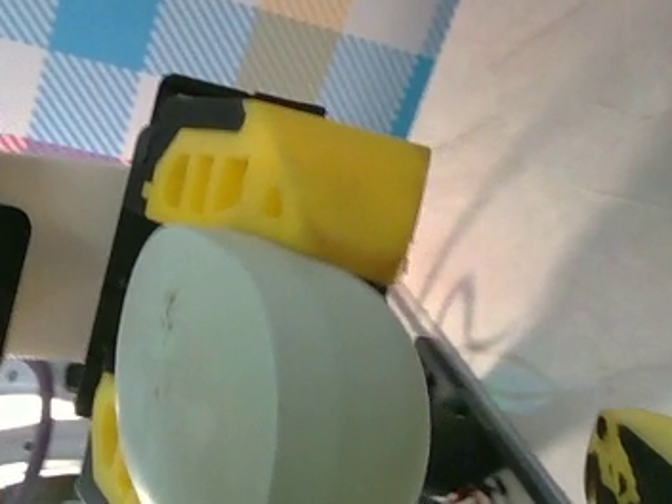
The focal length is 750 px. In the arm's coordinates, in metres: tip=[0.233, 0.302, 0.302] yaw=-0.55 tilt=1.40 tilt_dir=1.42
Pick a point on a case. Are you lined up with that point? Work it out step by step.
Case: at (268, 422)
Where the gripper would land if lowered straight down: (287, 449)
Offset right in the image ≈ 0.014 m, ignoring height (the point only appears left of the landing spot because of the viewpoint)
Offset up in the image ≈ -0.002 m
Image right, in the arm's axes = (cos(yaw), sin(yaw)) = (cos(-0.55), sin(-0.55)) = (0.853, -0.523)
Image up, in the arm's axes = (-sin(yaw), cos(yaw)) = (0.523, 0.853)
Move = offset right · image right + offset up · image up = 0.014 · (0.853, -0.523) + (-0.002) · (0.523, 0.853) = (0.011, -0.009) m
Target = tip + move = (0.233, 0.302) + (0.011, -0.009) = (0.244, 0.293) m
Distance to move = √(0.011² + (-0.009)²) = 0.014 m
Lined up (within 0.02 m)? 0.014 < 0.02, so yes
